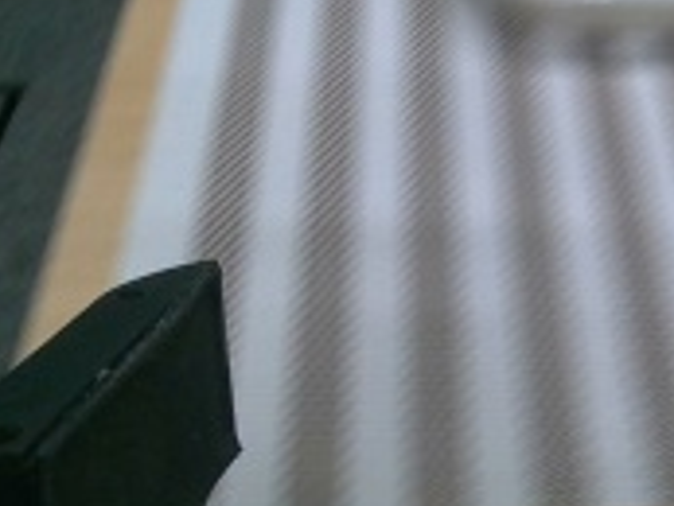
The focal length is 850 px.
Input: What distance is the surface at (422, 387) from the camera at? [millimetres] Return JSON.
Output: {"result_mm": 165}
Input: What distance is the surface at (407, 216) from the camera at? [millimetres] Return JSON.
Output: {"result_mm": 190}
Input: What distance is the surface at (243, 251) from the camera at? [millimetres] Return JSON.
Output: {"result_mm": 188}
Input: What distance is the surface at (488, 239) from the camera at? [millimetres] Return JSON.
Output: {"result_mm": 185}
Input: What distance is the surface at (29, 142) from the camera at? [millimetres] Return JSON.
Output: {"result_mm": 1118}
